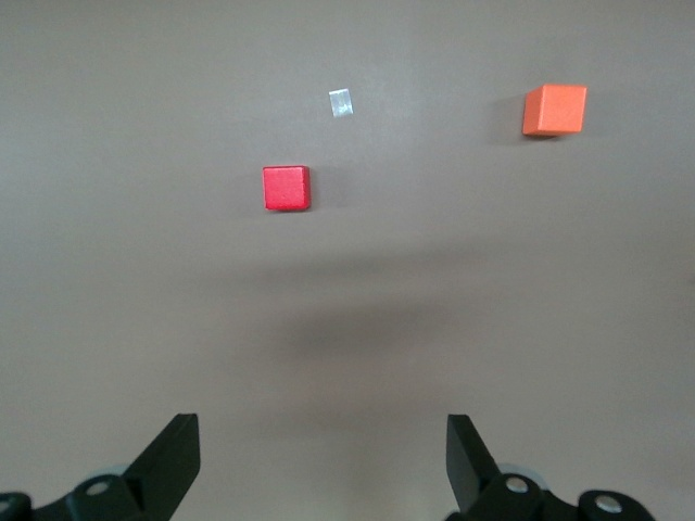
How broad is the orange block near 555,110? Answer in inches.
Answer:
about 2.6 inches
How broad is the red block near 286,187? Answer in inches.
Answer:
about 2.1 inches
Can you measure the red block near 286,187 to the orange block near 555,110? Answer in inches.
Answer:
about 12.4 inches
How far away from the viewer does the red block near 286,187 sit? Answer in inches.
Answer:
about 19.2 inches
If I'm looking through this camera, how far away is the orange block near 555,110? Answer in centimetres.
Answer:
about 46.7 centimetres
